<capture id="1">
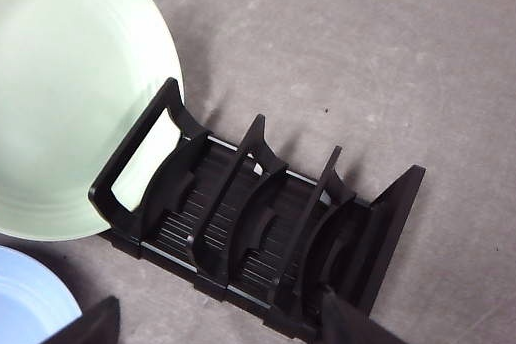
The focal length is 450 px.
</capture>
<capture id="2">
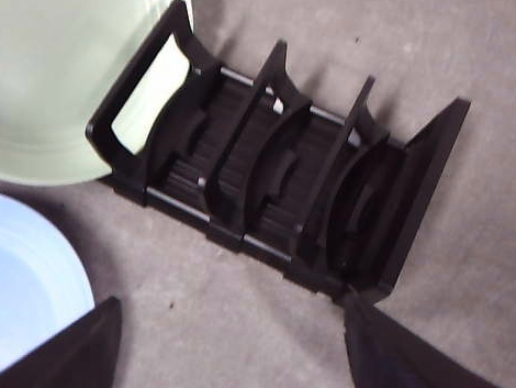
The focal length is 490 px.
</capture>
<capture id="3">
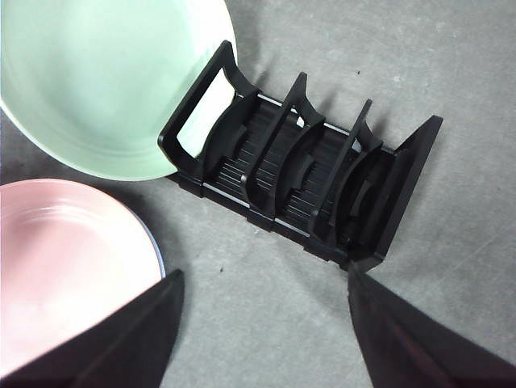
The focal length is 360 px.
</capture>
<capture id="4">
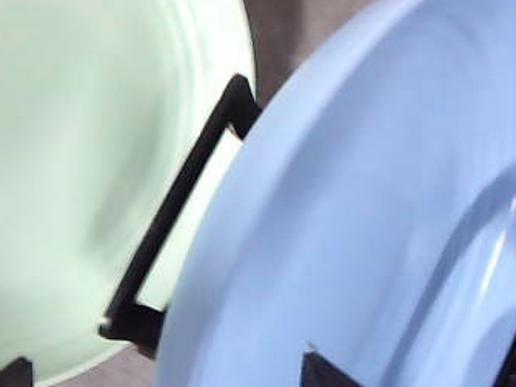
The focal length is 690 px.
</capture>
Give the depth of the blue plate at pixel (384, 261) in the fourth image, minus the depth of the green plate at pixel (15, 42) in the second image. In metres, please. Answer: -0.075 m.
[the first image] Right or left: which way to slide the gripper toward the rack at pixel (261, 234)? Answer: Right.
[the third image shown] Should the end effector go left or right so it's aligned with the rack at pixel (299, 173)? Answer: Right.
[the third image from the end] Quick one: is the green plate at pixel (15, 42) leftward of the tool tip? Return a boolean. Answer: True
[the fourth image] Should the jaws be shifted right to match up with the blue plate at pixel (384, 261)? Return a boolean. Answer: True
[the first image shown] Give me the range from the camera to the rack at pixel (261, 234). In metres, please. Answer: About 0.329 m.
